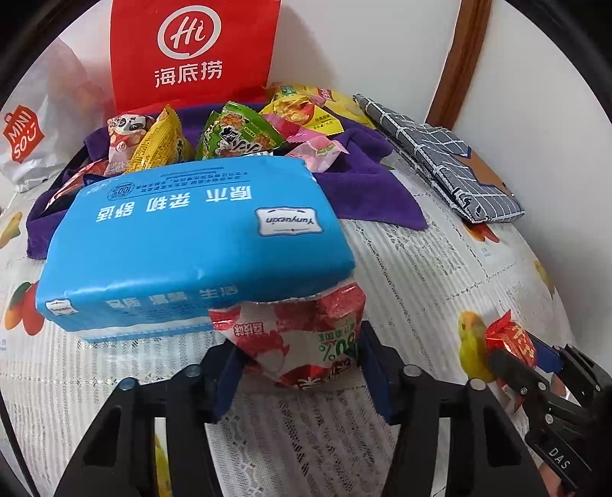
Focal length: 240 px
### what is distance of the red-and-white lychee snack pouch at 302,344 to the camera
From where the picture was taken, the red-and-white lychee snack pouch at 302,344 is about 8.8 centimeters away.

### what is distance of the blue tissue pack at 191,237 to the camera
From where the picture was taken, the blue tissue pack at 191,237 is about 8.3 centimeters away.

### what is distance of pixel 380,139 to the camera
From where the picture was taken, pixel 380,139 is about 22.2 centimeters away.

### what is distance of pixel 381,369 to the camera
From where the picture was taken, pixel 381,369 is about 7.7 centimeters away.

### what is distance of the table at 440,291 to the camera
From where the picture was taken, the table at 440,291 is about 16.4 centimeters away.

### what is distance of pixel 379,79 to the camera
From where the picture was taken, pixel 379,79 is about 37.4 centimeters away.

